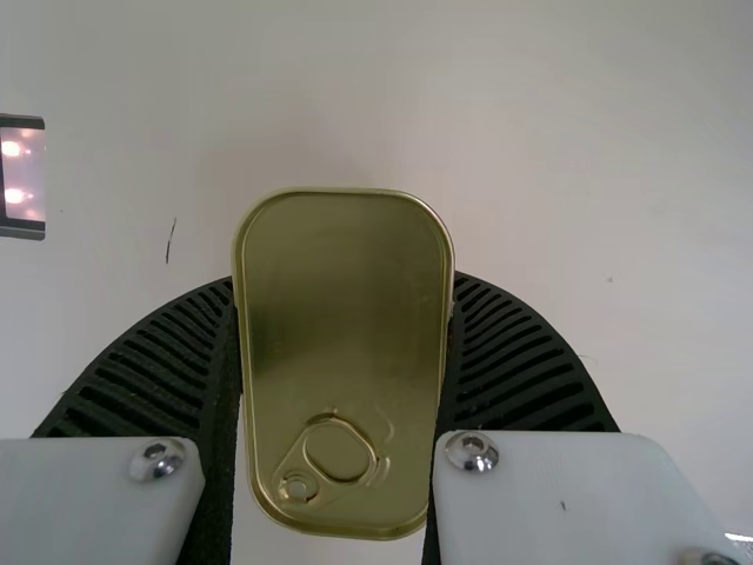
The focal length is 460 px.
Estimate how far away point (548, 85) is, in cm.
18.8
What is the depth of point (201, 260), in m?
0.221
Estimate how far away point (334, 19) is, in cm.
19.8
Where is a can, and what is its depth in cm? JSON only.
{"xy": [344, 271], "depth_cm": 11.5}
